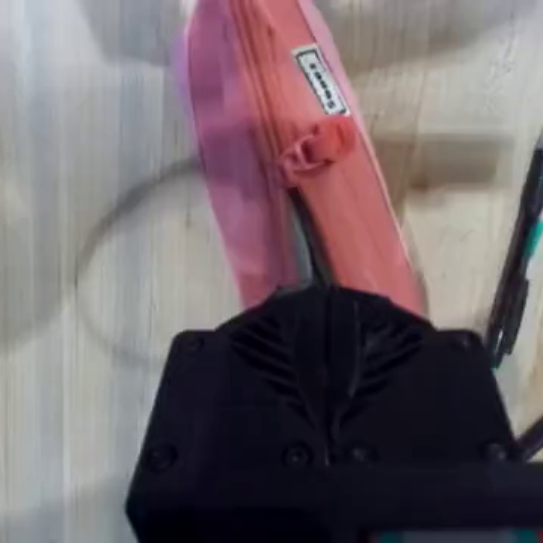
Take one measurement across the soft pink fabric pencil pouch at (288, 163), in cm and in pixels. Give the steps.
Physical size: about 7.8 cm
Endpoints: (210, 190), (367, 137)
Size in the image = sqrt((367 - 210)^2 + (190 - 137)^2) = 166 px
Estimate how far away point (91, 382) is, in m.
0.336
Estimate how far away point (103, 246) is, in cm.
31.5
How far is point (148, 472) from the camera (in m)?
0.123
